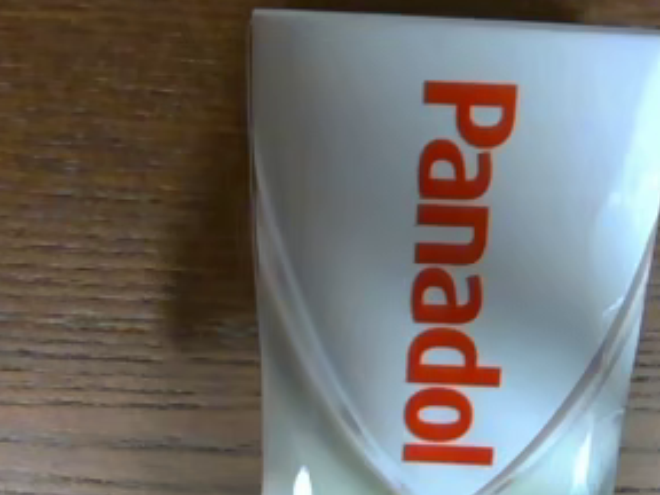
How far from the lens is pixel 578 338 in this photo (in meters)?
0.09

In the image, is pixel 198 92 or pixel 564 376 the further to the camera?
pixel 198 92

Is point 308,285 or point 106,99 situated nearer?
point 308,285

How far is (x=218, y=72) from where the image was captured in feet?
0.38

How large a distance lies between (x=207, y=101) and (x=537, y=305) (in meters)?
0.06

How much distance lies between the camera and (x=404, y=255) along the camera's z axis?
8.9cm

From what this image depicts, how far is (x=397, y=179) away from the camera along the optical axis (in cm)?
8.8

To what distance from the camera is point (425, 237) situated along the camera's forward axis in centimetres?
8.8

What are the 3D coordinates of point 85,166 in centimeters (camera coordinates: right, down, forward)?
(-3.8, -1.3, 11.9)

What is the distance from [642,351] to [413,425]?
0.164ft

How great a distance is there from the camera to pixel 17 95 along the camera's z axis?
4.63 inches

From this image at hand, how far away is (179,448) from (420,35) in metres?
0.08

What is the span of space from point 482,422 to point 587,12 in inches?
2.48

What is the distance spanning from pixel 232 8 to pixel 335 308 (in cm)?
5.1

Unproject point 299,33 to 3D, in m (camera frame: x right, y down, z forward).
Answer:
(-0.003, -0.024, 0.086)

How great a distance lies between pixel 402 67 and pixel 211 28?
0.132ft

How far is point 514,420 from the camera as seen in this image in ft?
0.30

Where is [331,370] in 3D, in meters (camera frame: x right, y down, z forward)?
(0.000, 0.015, 0.092)

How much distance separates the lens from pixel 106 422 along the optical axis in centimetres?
12.8

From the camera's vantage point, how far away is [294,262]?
90 millimetres

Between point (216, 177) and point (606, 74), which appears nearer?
point (606, 74)
